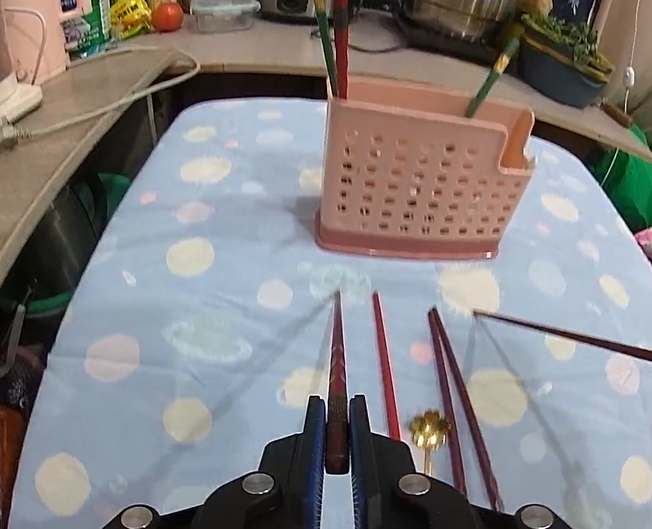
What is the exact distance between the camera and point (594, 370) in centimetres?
29.7

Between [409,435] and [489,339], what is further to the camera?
[489,339]

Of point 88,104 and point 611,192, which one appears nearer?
point 88,104

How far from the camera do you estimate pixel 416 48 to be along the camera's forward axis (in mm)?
793

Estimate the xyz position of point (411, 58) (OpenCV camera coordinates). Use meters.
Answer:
(0.172, -0.429, 0.730)

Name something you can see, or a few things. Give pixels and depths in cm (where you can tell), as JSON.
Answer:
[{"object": "dark red chopstick", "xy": [337, 363]}, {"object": "blue spotted cloth", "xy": [220, 298], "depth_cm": 32.0}, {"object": "pink basket", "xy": [426, 189], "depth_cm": 31.6}]

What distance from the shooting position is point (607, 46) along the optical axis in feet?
2.82

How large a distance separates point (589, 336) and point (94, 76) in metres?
0.75

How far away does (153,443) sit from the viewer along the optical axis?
232mm

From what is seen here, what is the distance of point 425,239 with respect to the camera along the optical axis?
359 millimetres

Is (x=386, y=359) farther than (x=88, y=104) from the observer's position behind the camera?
No

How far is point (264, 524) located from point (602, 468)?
313 millimetres

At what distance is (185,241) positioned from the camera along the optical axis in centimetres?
36.1

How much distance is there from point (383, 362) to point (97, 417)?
22.0cm

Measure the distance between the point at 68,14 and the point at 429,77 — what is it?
0.66 meters

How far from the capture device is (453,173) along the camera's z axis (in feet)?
1.00

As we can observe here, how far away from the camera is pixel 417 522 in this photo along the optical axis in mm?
63

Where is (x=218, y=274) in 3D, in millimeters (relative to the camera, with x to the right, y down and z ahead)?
(-93, 7, 338)
